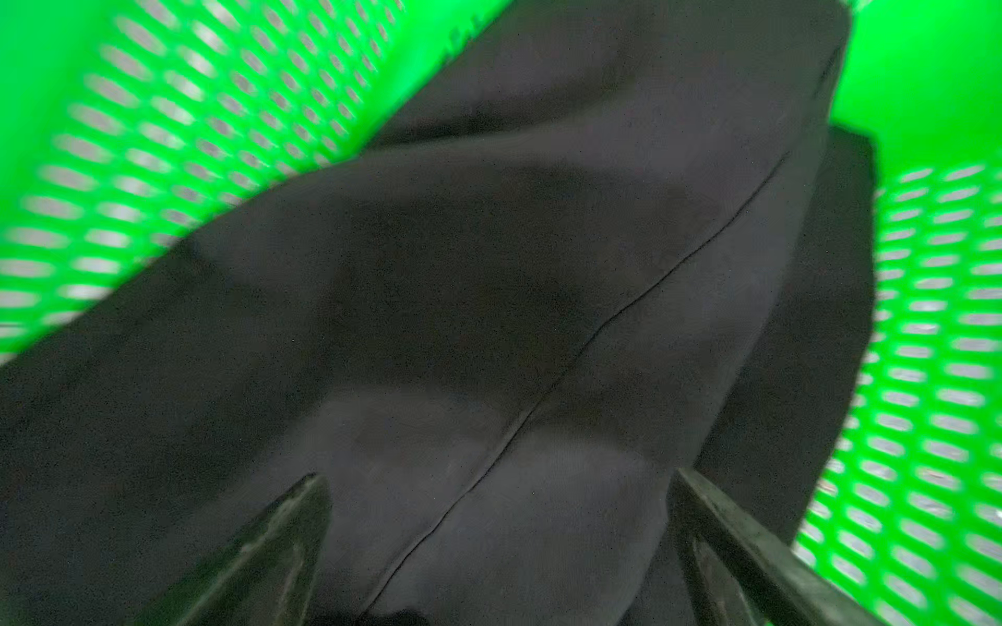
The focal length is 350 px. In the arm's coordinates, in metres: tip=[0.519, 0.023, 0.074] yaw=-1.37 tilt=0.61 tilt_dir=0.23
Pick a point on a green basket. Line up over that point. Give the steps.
Green basket: at (179, 103)
Going straight down, the gripper lands at: (502, 452)
Gap right in the image ≈ -0.090 m
Gap up in the image ≈ 0.102 m
Image right, in the arm's axes = (cos(yaw), sin(yaw)) = (cos(-1.37), sin(-1.37)) = (0.199, -0.980)
Image up, in the arm's axes = (-sin(yaw), cos(yaw)) = (0.980, 0.199)
Move = gap right × image right + gap up × image up = -0.090 × (0.199, -0.980) + 0.102 × (0.980, 0.199) = (0.082, 0.108) m
Goal = tip + move = (0.519, 0.023) + (0.082, 0.108) = (0.601, 0.131) m
Length of the move = √(0.082² + 0.108²) = 0.136 m
Lined up before the move (within 0.02 m)? 0.136 ≥ 0.02, so no
